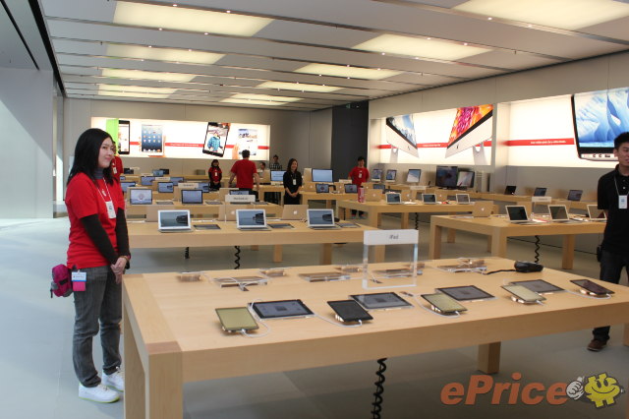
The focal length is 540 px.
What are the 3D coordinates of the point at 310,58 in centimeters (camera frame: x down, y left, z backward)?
(-274, 8, -988)

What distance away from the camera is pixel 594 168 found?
927 centimetres

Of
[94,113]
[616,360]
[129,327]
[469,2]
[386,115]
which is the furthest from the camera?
[94,113]

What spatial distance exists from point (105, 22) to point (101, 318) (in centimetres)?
588

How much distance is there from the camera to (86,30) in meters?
8.22

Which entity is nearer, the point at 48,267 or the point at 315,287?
the point at 315,287

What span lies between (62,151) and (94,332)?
16.4 m

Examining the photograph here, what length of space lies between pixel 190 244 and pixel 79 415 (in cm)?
210

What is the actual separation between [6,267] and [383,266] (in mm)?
5271

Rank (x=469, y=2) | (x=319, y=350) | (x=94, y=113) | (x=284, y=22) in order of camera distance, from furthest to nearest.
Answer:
(x=94, y=113), (x=284, y=22), (x=469, y=2), (x=319, y=350)

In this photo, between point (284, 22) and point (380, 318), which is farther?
point (284, 22)

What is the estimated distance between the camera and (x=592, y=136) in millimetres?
9430

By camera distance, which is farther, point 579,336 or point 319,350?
point 579,336

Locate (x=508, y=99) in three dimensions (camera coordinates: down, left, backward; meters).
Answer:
(-2.22, -3.93, -11.02)

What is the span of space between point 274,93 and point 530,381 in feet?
41.6

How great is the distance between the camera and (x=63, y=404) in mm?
2998

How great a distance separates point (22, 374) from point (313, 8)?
518 cm

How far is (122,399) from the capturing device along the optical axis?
3.06m

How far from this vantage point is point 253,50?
9.25m

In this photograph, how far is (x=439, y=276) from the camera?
3045mm

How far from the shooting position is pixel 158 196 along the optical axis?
8797 millimetres

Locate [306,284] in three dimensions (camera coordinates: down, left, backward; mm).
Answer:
(381, 42, -2758)

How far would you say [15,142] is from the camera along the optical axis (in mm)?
11070
